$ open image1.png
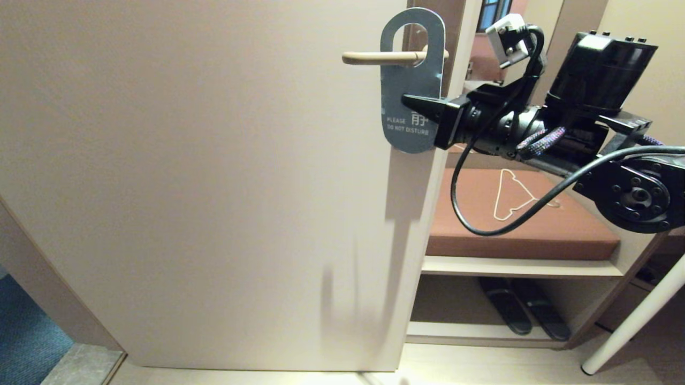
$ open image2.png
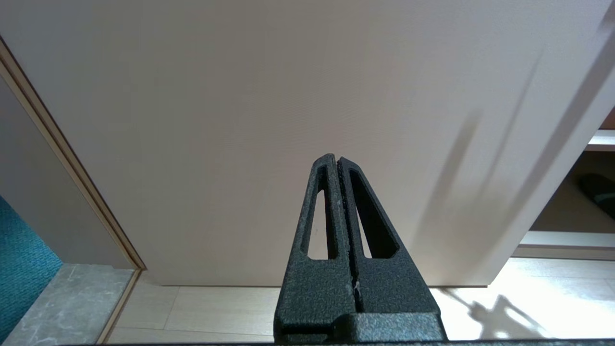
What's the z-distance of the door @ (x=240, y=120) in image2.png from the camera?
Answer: 54.7 centimetres
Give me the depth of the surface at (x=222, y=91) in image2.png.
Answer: 51.2 centimetres
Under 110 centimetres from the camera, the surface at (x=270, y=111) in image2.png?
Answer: Yes
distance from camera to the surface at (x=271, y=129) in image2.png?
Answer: 55.6 centimetres
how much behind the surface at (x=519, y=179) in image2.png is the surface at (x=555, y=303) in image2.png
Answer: 25.6 centimetres
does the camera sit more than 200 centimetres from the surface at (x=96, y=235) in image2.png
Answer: No
